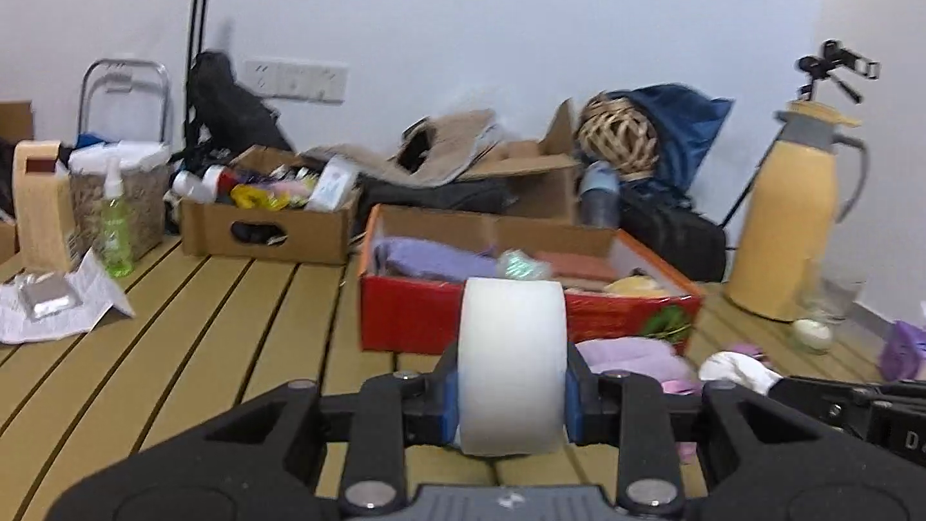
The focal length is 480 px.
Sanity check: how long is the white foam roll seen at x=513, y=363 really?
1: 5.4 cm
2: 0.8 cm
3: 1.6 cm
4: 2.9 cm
1
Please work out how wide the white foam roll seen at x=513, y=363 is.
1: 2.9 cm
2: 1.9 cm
1
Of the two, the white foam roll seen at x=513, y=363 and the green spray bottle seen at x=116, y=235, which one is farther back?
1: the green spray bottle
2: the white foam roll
1
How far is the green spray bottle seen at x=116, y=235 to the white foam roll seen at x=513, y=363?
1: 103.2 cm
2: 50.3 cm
2
